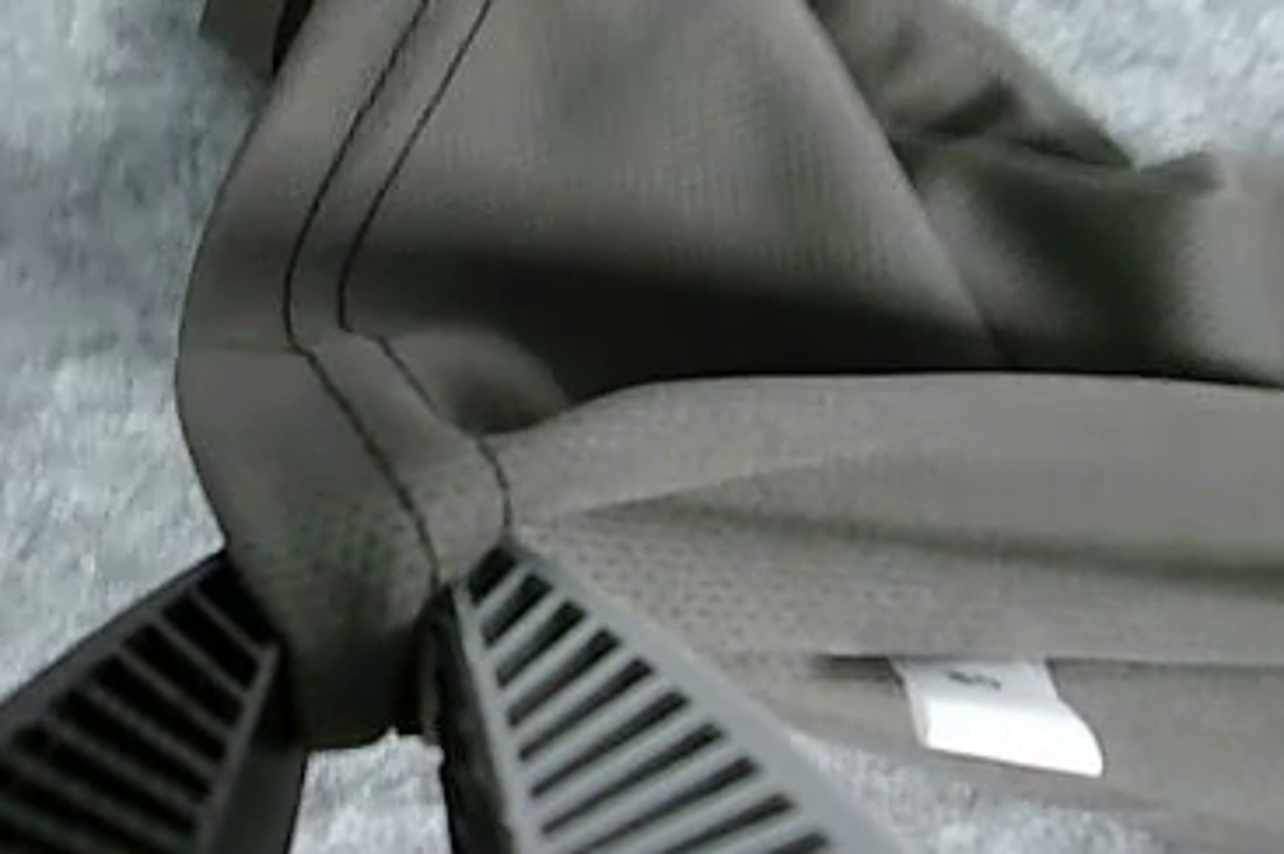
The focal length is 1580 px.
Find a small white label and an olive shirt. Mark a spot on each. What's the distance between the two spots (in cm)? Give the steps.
Small white label: pixel (998, 715), depth ≈ 18.2 cm
Olive shirt: pixel (722, 197), depth ≈ 19.0 cm
Gap in the image plane ≈ 6.7 cm
Depth gap = 19.0 - 18.2 = 0.8 cm
Distance = √(gap in the image plane² + depth gap²) = √(6.7² + 0.8²) = 6.7 cm
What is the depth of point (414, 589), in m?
0.118
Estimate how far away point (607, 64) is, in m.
0.188
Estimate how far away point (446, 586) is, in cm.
11.9
